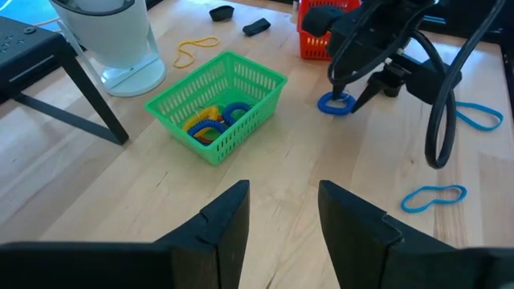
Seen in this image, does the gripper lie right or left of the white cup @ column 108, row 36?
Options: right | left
right

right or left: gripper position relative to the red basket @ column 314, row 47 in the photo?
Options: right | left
left

